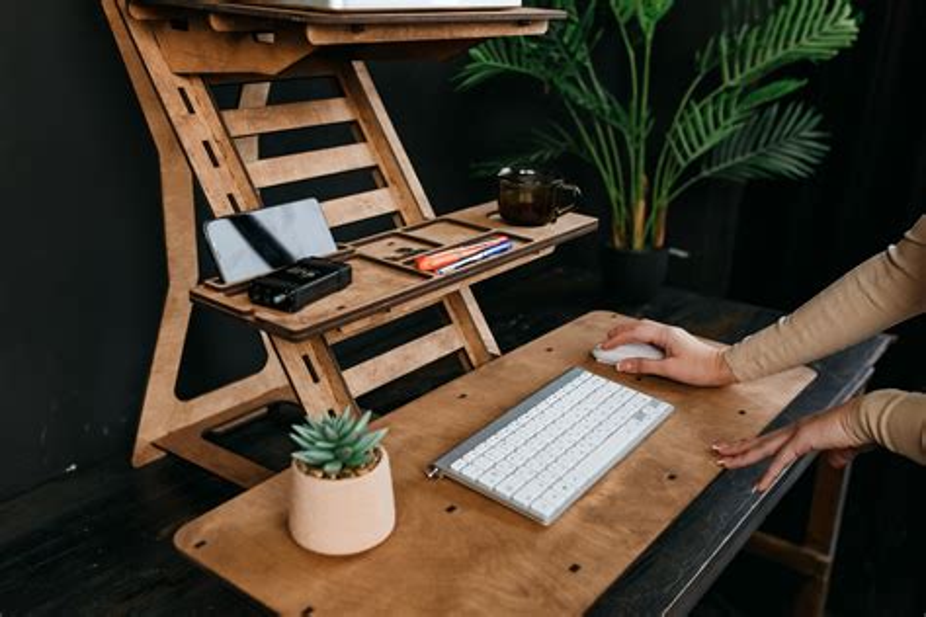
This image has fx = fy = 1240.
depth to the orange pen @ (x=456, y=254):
149.1 cm
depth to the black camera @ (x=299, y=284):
135.2 cm
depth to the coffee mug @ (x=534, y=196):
159.4 cm
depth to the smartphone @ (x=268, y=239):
142.3 cm
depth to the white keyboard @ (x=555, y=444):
134.5 cm
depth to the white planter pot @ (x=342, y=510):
115.5 cm
